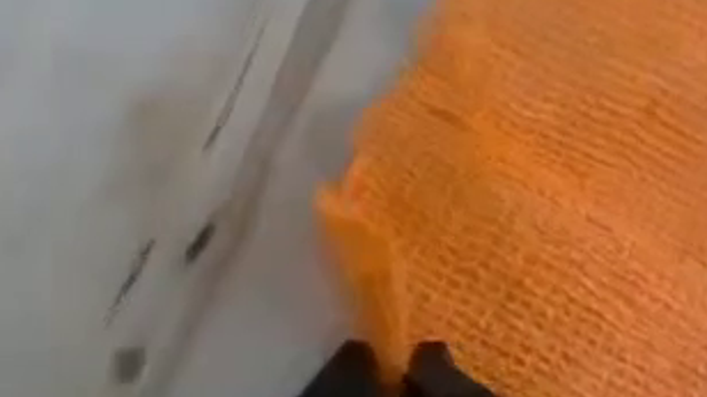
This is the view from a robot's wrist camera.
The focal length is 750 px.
### Depth estimate for the spot at [653, 33], please. Report lengths in cm.
12.1

### Let me know the depth of the spot at [136, 388]. Report lengths in cm.
9.2

### Looking at this photo, what's the depth of the spot at [625, 246]? Report lengths in cm.
10.8

### Straight-line distance, the spot at [705, 125] to the spot at [653, 33]? Report lengths in cm.
1.7

### Based on this photo, what's the distance between the spot at [136, 388] and the spot at [597, 281]? Report lengths in cm.
6.5

### Checking: how far is the spot at [595, 281] from my camera right now? Report lengths in cm.
10.6

### Estimate depth: the spot at [705, 125]. Report lengths in cm.
11.6

